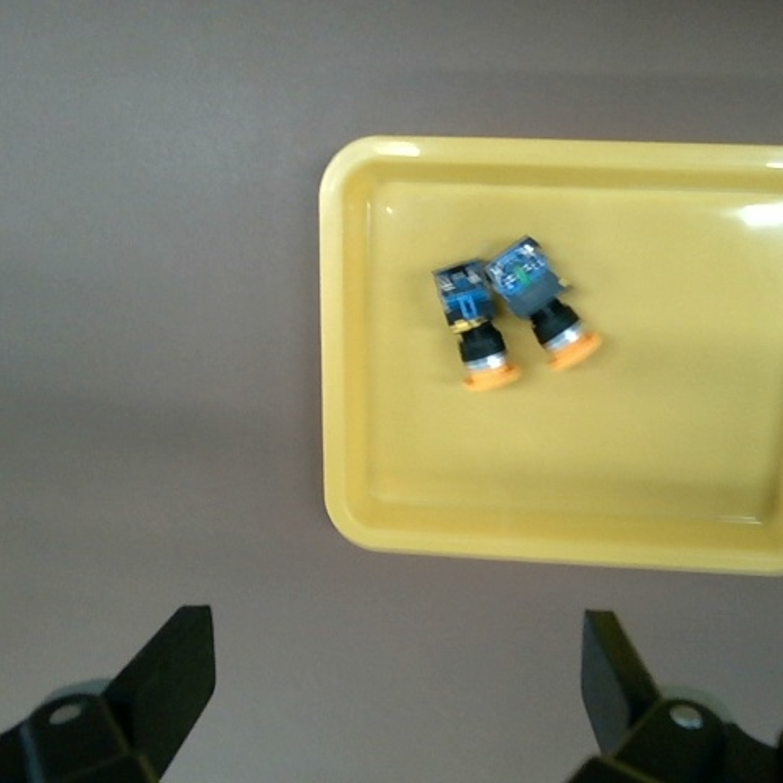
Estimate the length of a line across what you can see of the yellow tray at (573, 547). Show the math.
Physical span ≈ 26.8 cm
Opposite edges: (599, 565), (611, 141)
Apparent span = √((611 − 599)² + (565 − 141)²) = 424 px
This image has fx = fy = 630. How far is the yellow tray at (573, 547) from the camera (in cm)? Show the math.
Depth = focal length × physical span ÷ apparent span = 630 × 26.8 ÷ 424 = 39.8 cm
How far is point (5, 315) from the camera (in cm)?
43.8
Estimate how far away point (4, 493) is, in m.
0.473
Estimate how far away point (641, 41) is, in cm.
36.5
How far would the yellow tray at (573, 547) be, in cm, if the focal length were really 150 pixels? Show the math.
Depth = focal length × physical span ÷ apparent span = 150 × 26.8 ÷ 424 = 9.5 cm
